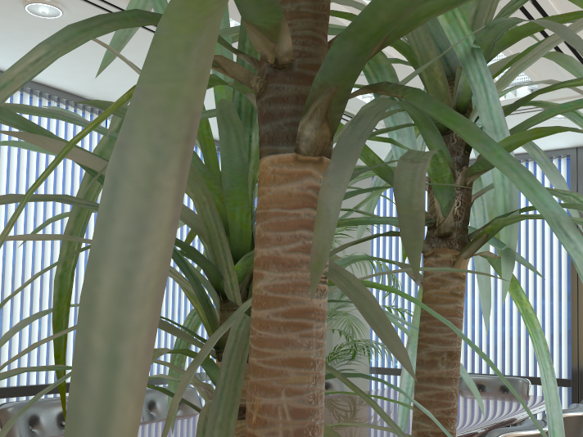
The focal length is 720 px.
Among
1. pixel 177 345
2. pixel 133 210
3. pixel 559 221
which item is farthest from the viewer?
pixel 177 345

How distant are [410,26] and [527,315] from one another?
341 millimetres

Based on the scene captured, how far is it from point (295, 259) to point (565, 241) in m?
0.22

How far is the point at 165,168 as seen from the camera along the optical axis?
212mm

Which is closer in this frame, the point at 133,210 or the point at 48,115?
the point at 133,210

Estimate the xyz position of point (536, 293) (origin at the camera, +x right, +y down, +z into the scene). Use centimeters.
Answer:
(250, 76, 728)

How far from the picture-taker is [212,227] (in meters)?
0.57

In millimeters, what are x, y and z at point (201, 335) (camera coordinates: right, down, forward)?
(-876, 1150, 7004)

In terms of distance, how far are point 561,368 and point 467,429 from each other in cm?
376

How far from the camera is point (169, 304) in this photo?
663cm

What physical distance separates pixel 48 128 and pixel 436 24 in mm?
5543

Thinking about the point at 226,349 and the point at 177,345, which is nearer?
the point at 226,349

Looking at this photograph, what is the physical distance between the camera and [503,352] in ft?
24.3

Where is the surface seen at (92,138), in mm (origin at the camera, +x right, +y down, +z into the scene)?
(-1635, -652, 6033)

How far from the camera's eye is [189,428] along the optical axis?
3561 mm

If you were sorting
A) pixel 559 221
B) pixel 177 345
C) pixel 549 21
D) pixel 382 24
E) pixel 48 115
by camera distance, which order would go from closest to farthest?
pixel 382 24, pixel 549 21, pixel 559 221, pixel 48 115, pixel 177 345

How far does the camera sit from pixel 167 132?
22 centimetres

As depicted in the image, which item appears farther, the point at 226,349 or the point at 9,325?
the point at 9,325

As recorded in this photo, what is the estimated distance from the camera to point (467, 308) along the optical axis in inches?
301

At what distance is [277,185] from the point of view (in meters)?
0.44

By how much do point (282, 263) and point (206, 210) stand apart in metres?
0.14

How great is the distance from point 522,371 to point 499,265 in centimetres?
706

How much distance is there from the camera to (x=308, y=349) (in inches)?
16.9
